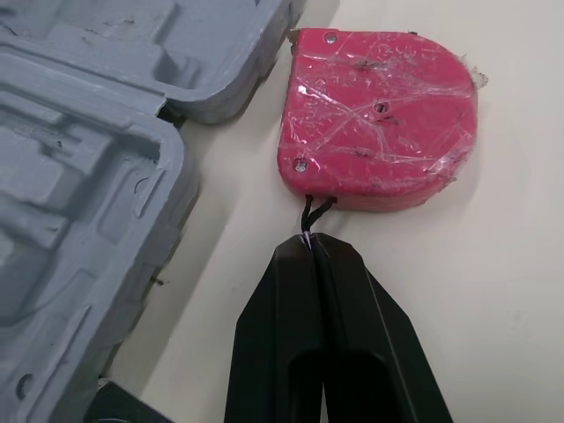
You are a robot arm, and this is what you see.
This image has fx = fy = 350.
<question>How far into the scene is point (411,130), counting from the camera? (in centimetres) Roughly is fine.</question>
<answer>Roughly 9 centimetres from the viewpoint.</answer>
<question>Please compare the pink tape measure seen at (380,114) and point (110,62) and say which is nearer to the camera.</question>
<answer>the pink tape measure seen at (380,114)</answer>
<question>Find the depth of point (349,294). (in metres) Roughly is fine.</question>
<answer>0.07 metres.</answer>
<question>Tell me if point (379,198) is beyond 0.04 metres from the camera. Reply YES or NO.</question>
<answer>YES.</answer>
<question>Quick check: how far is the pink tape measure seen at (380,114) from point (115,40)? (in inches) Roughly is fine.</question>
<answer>~4 inches</answer>
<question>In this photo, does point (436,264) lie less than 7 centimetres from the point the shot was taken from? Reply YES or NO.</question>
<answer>NO.</answer>
